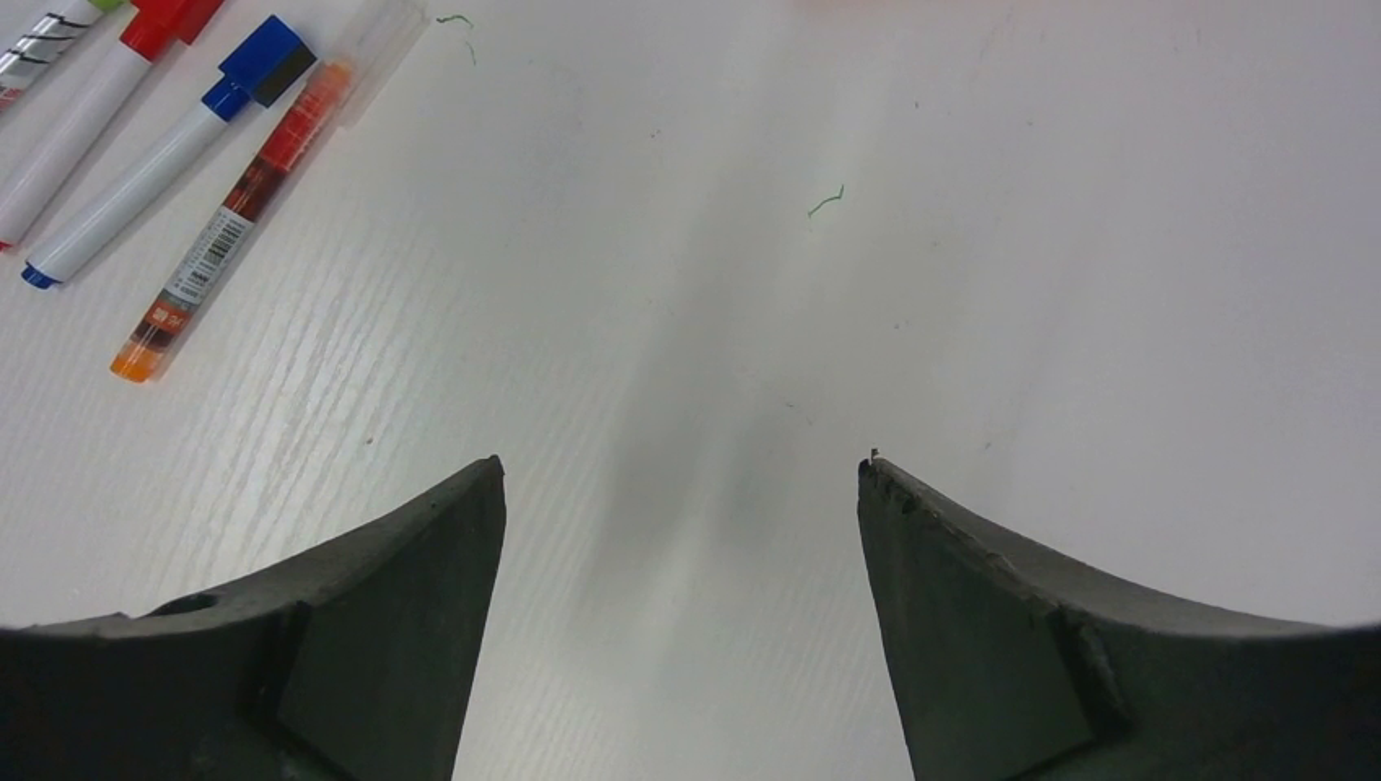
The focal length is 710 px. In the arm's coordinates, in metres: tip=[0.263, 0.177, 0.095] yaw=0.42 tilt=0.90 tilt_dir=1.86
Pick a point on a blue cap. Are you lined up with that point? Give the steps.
Blue cap: at (271, 61)
Where the gripper would land if it went straight down: (640, 444)
Offset right in the image ≈ -0.109 m
Offset up in the image ≈ 0.113 m
Image right, in the arm's axes = (cos(yaw), sin(yaw)) = (cos(0.42), sin(0.42)) = (0.913, 0.408)
Image up, in the arm's axes = (-sin(yaw), cos(yaw)) = (-0.408, 0.913)
Move = offset right × image right + offset up × image up = -0.109 × (0.913, 0.408) + 0.113 × (-0.408, 0.913) = (-0.146, 0.059) m
Goal = tip + move = (0.263, 0.177) + (-0.146, 0.059) = (0.117, 0.236) m
Distance to move = √((-0.146)² + 0.059²) = 0.157 m
Lined up (within 0.02 m)? 0.157 ≥ 0.02, so no
